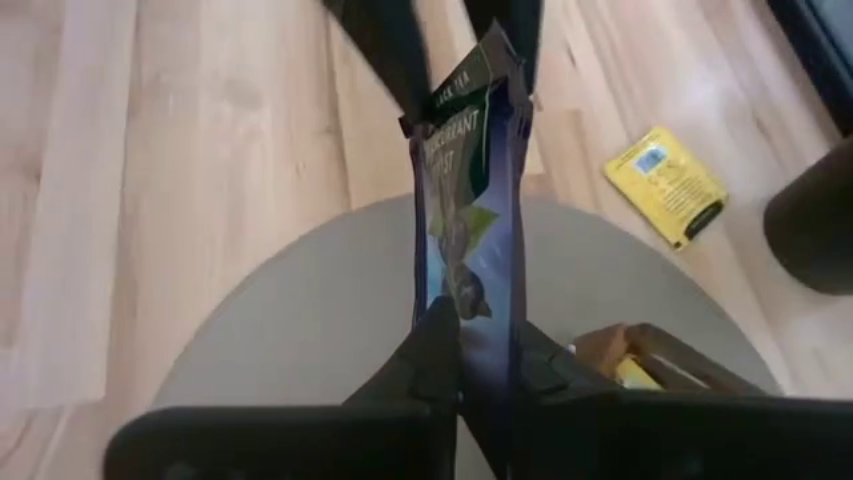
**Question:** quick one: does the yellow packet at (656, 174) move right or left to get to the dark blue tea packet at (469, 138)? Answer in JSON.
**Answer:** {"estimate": "left"}

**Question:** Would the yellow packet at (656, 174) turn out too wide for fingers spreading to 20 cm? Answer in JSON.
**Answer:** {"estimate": false}

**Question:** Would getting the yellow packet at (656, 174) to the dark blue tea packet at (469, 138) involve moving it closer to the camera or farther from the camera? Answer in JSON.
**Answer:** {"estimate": "closer"}

